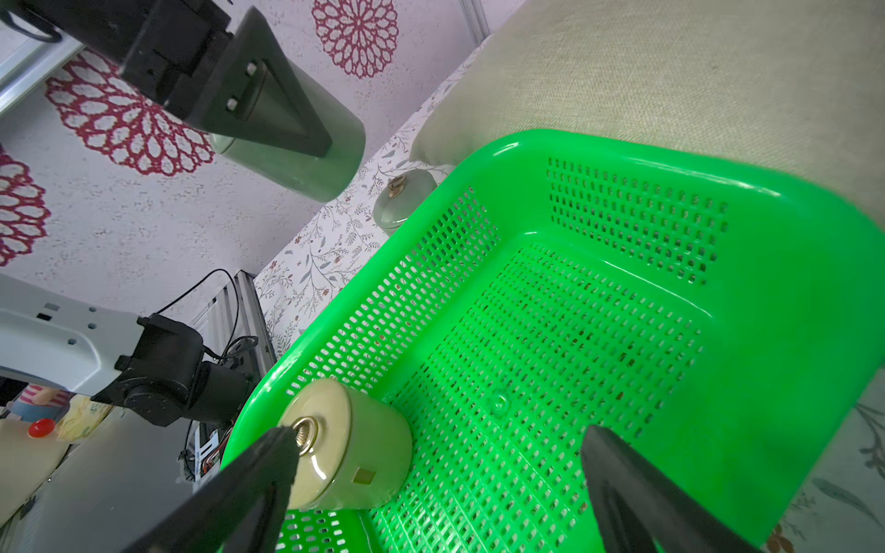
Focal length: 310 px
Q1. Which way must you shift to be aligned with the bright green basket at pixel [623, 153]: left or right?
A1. right

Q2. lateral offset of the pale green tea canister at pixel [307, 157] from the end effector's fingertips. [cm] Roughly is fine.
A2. left by 10 centimetres

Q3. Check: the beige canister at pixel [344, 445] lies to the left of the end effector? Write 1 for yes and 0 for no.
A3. 1

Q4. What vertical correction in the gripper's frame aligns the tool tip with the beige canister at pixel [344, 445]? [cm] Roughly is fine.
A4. down by 10 centimetres

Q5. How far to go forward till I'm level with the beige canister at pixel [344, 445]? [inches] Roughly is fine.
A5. 3 inches

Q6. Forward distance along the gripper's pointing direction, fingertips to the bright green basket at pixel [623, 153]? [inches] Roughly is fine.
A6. 7 inches

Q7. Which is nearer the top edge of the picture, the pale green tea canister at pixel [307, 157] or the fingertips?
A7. the pale green tea canister at pixel [307, 157]

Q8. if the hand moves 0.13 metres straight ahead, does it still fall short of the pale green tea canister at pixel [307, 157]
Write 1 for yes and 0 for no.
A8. 1

